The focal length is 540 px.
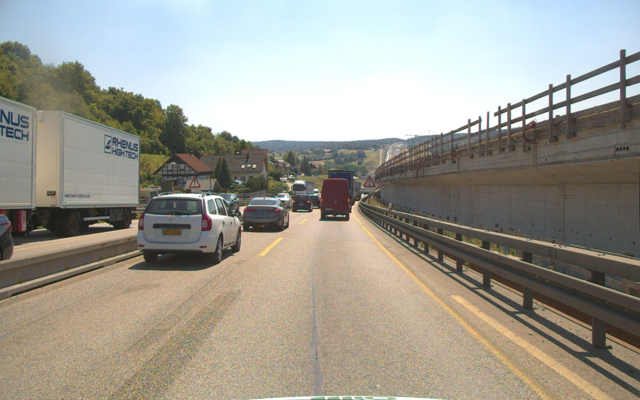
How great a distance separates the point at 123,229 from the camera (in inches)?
938

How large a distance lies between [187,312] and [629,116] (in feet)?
35.6

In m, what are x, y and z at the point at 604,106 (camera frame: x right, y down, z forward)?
(6.88, -2.12, 13.27)

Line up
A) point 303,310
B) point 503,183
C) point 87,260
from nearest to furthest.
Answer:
point 303,310, point 87,260, point 503,183

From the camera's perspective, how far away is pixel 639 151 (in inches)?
476

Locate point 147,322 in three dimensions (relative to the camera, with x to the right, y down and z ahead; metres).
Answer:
(-2.14, 1.44, 6.48)

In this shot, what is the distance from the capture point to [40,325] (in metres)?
6.23

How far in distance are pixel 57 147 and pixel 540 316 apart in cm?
1701

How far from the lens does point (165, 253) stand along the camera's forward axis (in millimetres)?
10837

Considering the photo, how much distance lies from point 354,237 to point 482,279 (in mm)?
10567

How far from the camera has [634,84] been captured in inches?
480

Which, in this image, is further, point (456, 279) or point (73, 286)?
point (456, 279)

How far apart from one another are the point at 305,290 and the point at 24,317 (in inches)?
158

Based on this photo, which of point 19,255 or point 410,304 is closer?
point 410,304

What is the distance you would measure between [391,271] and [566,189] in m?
9.51

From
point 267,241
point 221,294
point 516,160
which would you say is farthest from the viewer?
point 516,160

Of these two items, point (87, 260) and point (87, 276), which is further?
point (87, 260)

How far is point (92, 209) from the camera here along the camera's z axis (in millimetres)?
21456

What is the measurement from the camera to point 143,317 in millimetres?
6723

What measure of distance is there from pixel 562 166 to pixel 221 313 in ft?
41.4

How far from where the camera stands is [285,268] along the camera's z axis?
11543mm

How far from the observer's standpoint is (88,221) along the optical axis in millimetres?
20040

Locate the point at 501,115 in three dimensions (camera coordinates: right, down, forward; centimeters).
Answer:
(680, -298, 2072)
